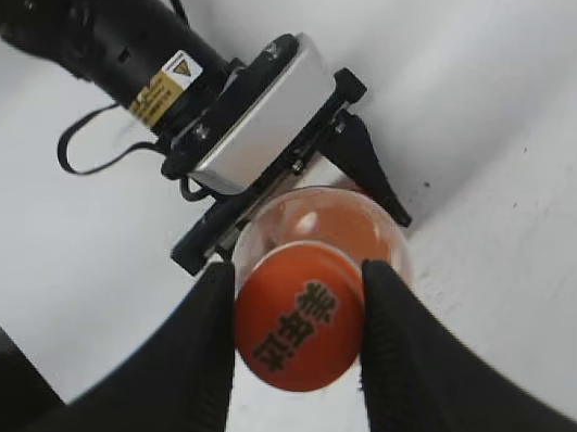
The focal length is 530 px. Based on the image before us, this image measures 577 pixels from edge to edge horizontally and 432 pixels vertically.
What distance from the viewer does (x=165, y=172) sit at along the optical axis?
0.223m

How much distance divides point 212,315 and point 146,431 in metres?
0.031

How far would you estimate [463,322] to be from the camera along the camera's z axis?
1.122ft

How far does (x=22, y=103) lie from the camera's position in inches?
15.35

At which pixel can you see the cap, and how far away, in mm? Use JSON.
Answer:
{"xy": [300, 317], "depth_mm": 115}

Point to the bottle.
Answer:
(320,219)

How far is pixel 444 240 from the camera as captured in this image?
0.341 m

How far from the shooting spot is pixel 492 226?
0.336 meters

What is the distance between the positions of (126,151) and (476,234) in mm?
239

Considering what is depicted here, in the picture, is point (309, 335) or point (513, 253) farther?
point (513, 253)

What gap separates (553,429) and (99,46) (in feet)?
0.827

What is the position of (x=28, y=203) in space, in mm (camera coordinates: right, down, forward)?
(-186, -9, 391)

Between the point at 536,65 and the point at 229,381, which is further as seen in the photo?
the point at 536,65

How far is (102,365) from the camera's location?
1.263 ft

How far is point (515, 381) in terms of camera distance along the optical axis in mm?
338

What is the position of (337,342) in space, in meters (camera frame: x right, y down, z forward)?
(0.010, 0.027, 0.115)

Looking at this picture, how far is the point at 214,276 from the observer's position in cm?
10.9

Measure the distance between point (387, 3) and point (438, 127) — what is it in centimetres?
8.7

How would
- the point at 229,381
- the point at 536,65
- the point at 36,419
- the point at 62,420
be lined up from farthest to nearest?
1. the point at 36,419
2. the point at 536,65
3. the point at 229,381
4. the point at 62,420
